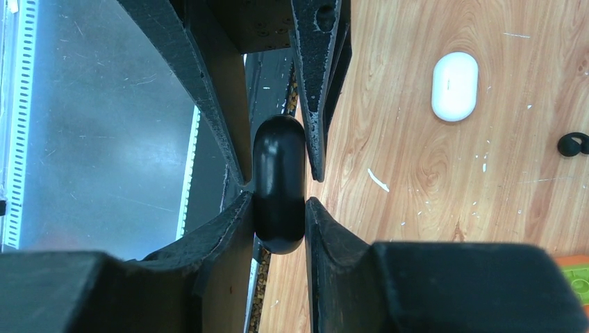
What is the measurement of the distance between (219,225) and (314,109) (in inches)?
2.48

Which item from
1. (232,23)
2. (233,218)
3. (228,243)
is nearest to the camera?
(228,243)

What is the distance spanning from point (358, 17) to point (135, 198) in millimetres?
397

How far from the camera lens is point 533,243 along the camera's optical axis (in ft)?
0.960

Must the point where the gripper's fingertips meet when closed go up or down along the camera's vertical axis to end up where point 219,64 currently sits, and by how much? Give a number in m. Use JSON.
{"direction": "up", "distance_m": 0.065}

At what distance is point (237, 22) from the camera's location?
0.144 m

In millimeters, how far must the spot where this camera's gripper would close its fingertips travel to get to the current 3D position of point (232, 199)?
258

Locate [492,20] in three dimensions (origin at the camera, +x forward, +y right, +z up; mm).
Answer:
(295, 201, 144)

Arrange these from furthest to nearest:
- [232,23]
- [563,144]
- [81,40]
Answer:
[81,40]
[563,144]
[232,23]

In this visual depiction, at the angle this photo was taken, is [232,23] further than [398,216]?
No

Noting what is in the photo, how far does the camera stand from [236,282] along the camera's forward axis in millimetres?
91

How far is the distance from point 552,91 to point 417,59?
0.419 feet

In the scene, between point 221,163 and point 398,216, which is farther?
point 221,163

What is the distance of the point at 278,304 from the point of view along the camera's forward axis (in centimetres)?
38.4

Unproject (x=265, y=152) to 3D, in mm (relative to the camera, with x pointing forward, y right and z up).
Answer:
(131, -11, 6)

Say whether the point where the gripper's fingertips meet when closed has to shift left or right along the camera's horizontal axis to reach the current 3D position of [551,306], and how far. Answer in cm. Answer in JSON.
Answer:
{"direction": "right", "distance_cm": 3.2}

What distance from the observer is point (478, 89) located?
301mm

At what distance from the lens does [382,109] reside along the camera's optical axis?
1.089 ft

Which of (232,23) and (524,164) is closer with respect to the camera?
(232,23)

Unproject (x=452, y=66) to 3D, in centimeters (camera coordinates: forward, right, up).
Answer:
(28.7, 15.6, 9.5)

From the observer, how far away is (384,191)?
0.335 metres

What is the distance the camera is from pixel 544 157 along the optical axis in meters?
0.286

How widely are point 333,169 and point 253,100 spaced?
134 mm

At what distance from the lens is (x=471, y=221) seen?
1.013 feet

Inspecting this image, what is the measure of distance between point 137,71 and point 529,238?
52.7 cm

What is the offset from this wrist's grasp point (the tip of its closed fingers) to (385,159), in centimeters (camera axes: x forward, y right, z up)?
(18.4, 11.1, 2.4)

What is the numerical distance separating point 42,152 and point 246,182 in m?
0.536
